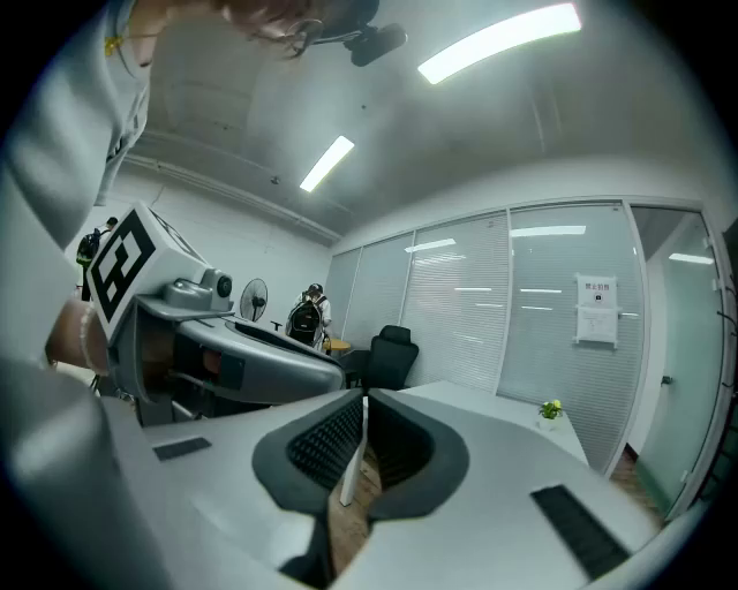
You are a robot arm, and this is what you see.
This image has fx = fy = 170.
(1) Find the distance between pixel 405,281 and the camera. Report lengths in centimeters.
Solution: 196.0
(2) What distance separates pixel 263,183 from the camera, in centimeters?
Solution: 257.8
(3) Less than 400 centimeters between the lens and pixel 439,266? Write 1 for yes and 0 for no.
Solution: 1
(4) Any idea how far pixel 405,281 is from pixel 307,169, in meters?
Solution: 2.340
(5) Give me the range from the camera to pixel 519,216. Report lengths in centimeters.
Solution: 116.3
